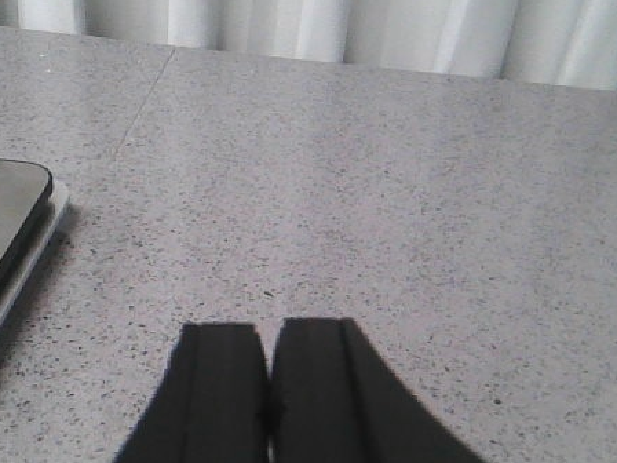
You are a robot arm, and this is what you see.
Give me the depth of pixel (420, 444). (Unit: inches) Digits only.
3.1
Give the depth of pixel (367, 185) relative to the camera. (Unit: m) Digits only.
0.486
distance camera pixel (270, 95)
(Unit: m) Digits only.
0.590
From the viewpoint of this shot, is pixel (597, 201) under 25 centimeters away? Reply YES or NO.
NO
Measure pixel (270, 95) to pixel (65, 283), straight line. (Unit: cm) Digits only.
28.7
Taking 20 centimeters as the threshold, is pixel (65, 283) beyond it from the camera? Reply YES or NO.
YES
